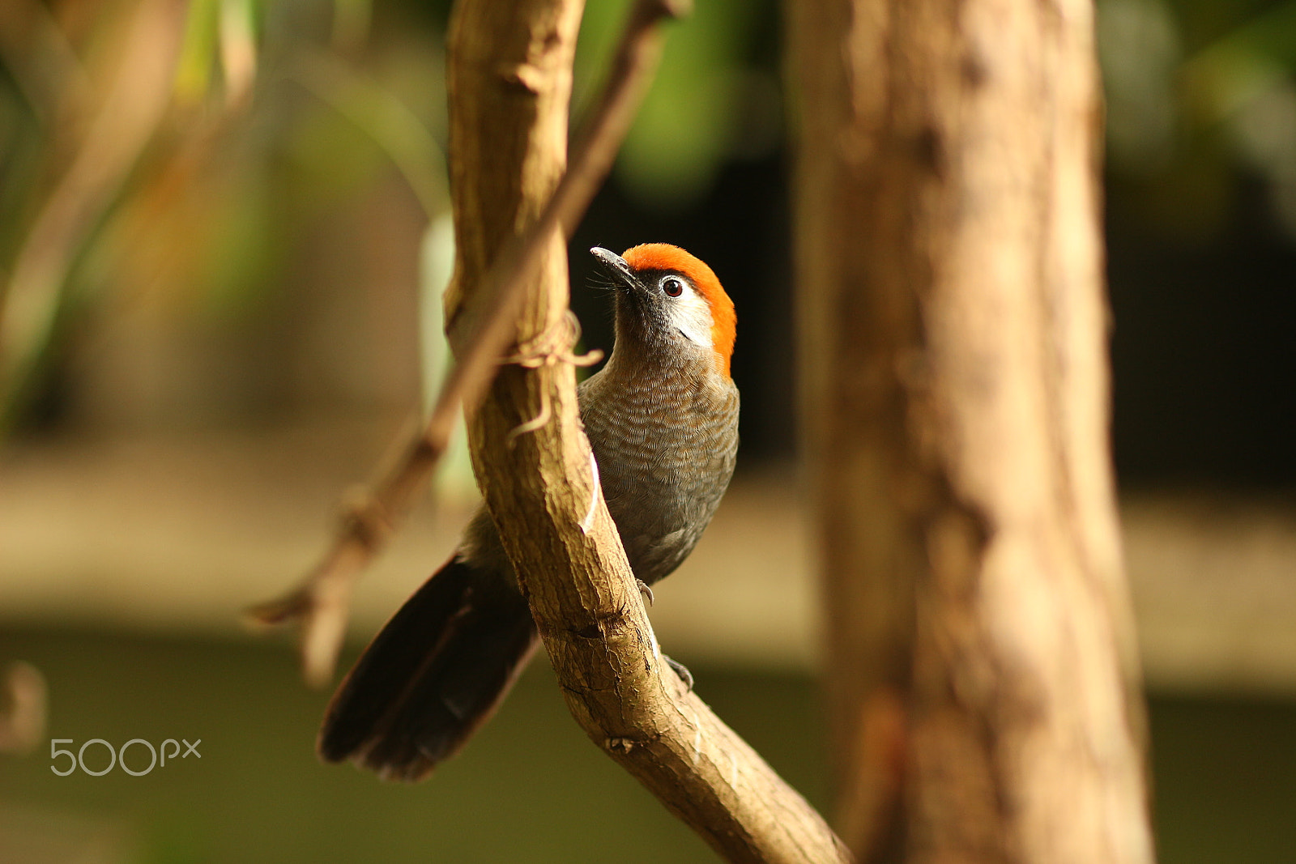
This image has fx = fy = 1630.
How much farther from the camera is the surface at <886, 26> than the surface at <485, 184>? Around 33.3 cm.
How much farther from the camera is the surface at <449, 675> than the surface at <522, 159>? Around 17.7 cm.
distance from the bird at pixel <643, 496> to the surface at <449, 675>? Around 10.3 cm.
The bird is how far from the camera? Around 54.2 cm.
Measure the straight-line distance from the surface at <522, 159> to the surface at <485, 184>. Around 1.1 cm.
